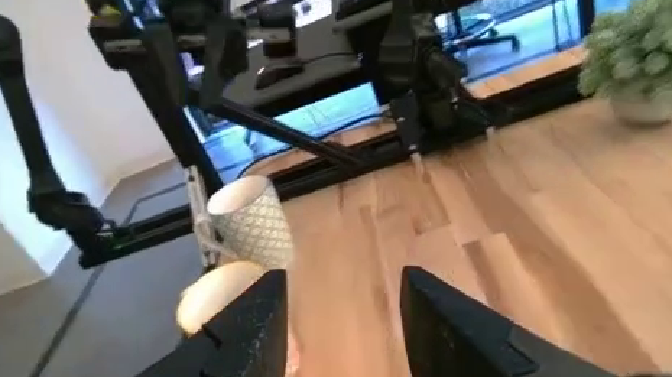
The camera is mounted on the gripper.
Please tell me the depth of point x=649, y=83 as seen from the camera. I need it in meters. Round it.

0.51m.

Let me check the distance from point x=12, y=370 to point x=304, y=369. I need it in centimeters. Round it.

238cm.

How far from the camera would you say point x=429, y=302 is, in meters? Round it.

0.09m.

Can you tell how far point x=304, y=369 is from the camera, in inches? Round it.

17in.

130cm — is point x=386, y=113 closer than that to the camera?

Yes.

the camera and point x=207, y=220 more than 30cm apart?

Yes.

